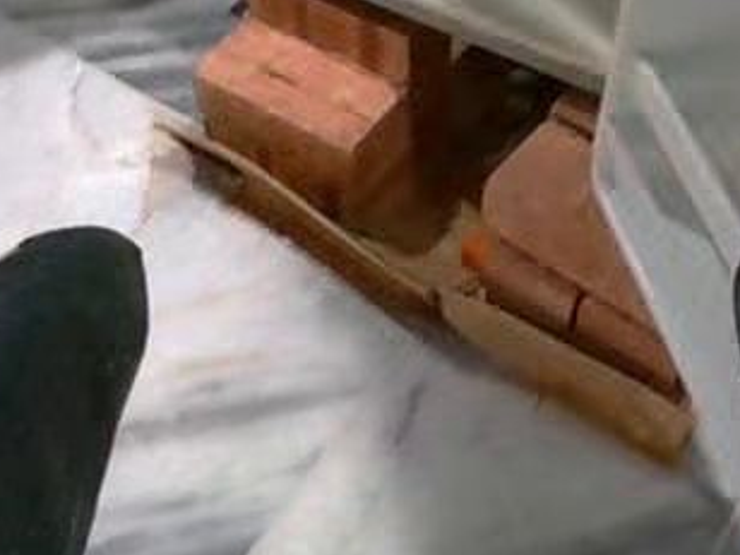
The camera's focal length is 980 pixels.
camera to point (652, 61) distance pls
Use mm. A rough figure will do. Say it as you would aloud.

five hundred forty-one millimetres

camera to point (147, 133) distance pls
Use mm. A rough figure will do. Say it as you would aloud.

one thousand eighty-six millimetres

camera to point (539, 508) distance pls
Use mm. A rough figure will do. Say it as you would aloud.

eight hundred twenty millimetres

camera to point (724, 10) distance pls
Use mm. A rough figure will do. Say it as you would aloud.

four hundred eighty-six millimetres

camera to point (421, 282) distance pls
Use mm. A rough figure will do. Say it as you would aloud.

eight hundred eighty millimetres

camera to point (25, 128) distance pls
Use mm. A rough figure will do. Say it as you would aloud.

one thousand one hundred five millimetres

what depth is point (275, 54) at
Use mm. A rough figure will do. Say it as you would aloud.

nine hundred fifty-six millimetres

